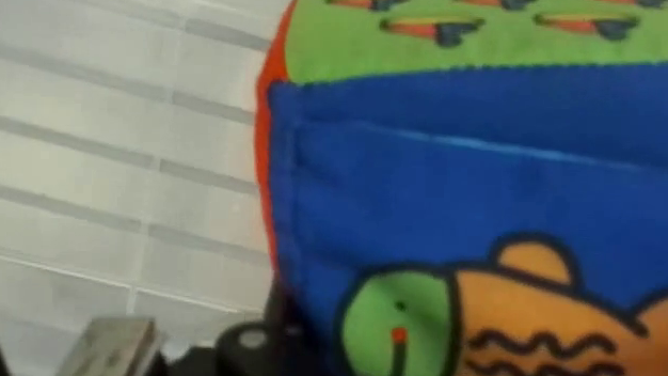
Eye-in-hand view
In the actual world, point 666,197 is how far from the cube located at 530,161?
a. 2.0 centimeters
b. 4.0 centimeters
a
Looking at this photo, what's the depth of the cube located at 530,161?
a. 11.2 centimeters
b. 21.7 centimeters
a
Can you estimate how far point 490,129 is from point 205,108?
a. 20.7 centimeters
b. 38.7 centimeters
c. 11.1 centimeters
c
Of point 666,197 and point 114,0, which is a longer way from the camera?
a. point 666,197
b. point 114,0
b
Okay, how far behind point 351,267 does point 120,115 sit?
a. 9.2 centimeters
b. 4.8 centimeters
a
